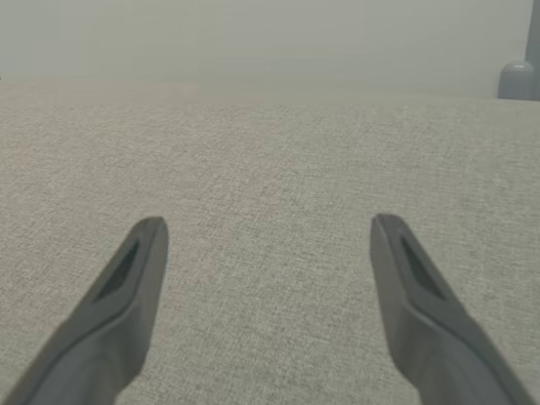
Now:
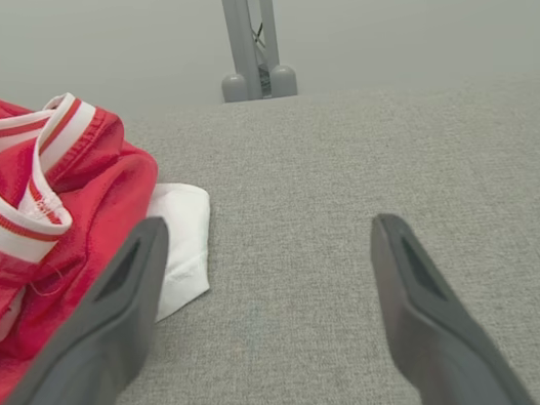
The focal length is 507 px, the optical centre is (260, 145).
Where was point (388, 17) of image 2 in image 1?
out of view
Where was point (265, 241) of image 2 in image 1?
out of view
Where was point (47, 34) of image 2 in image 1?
out of view
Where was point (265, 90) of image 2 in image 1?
out of view
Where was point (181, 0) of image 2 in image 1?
out of view
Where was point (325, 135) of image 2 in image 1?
out of view
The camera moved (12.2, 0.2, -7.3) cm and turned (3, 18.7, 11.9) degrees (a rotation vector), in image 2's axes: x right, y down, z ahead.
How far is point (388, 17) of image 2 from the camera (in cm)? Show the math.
In image 1: out of view, so can't triangulate
Depth ~ 71.4 cm
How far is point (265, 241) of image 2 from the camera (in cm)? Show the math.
In image 1: out of view, so can't triangulate
Depth ~ 27.2 cm
